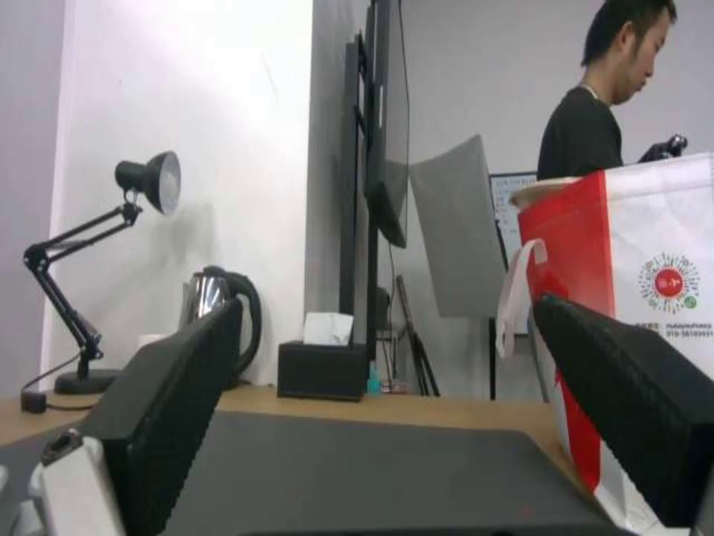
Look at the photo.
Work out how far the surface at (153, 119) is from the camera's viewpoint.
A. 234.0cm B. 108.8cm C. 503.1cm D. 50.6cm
B
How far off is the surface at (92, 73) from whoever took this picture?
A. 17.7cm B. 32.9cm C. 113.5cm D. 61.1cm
C
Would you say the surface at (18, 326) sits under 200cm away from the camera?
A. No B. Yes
B
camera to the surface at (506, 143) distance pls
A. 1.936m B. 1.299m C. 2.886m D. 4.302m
C
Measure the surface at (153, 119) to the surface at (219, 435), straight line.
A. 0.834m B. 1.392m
A
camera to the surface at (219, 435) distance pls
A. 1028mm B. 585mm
B
